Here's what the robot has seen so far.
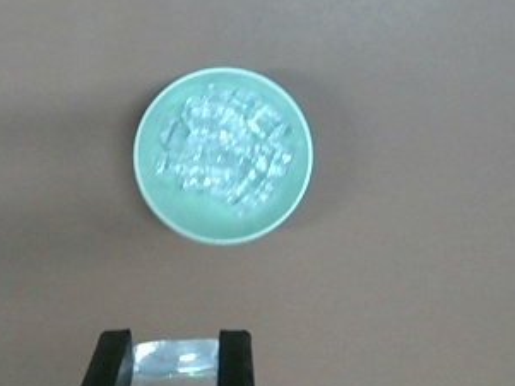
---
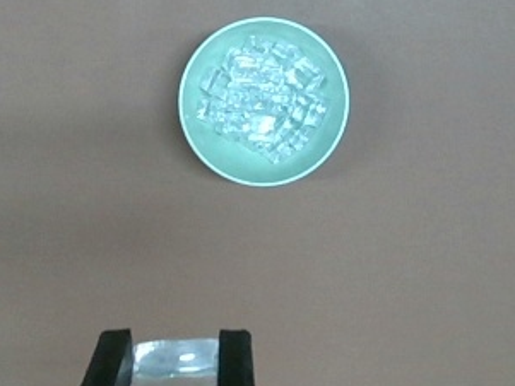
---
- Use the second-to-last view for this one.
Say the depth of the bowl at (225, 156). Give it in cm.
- Roughly 53.2 centimetres from the viewpoint.
